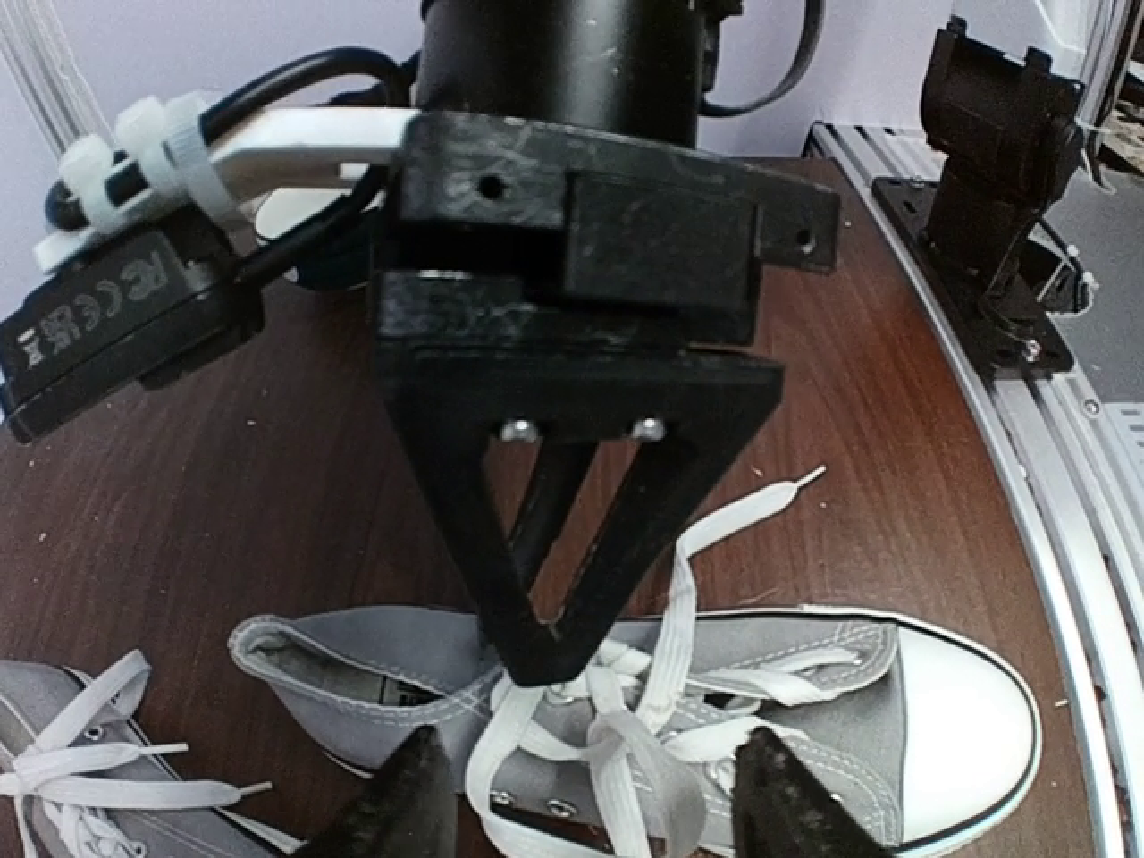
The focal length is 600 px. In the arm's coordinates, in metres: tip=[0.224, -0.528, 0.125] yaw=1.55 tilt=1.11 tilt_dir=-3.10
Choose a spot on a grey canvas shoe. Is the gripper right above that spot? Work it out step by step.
Grey canvas shoe: at (912, 719)
Where the gripper would land: (617, 790)
Gap right in the image ≈ 0.085 m
Gap up in the image ≈ 0.013 m
Image right, in the arm's axes = (cos(yaw), sin(yaw)) = (cos(1.55), sin(1.55)) = (0.021, 1.000)
Image up, in the arm's axes = (-sin(yaw), cos(yaw)) = (-1.000, 0.021)
Move = gap right × image right + gap up × image up = 0.085 × (0.021, 1.000) + 0.013 × (-1.000, 0.021) = (-0.011, 0.085) m
Target = tip + move = (0.224, -0.528) + (-0.011, 0.085) = (0.213, -0.443) m
Distance to move = √((-0.011)² + 0.085²) = 0.086 m
Lined up (within 0.02 m)? 0.086 ≥ 0.02, so no
